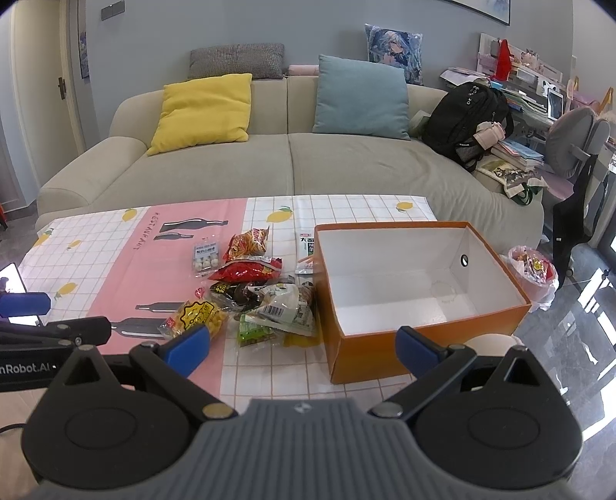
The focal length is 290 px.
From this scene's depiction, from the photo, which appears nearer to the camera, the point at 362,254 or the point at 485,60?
the point at 362,254

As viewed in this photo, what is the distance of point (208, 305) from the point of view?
410 mm

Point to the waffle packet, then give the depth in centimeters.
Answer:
(196, 313), 41.2 centimeters

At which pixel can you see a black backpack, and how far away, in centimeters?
[465,119], 96.5 centimeters

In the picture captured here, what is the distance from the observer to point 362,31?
1.170 metres

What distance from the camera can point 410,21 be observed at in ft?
3.640

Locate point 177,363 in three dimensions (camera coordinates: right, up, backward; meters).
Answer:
(-0.047, -0.039, -0.096)

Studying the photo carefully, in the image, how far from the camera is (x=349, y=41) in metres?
1.210

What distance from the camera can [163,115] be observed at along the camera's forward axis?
1.114m

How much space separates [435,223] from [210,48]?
1435 mm

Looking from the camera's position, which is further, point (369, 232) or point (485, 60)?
point (485, 60)

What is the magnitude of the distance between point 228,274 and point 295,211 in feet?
0.959

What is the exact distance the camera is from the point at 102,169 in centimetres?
94.2

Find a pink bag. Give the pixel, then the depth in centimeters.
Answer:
[533, 269], 78.6 centimeters

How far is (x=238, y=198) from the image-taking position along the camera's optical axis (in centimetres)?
76.2

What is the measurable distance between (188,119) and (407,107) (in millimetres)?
989

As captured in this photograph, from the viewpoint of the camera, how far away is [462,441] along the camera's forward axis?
42 millimetres

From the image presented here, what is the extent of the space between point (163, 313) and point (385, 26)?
1.674 meters

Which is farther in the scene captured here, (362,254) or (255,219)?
(255,219)

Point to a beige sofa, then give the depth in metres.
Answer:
[288, 165], 0.951 metres

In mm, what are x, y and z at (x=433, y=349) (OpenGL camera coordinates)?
(47, -33, -94)
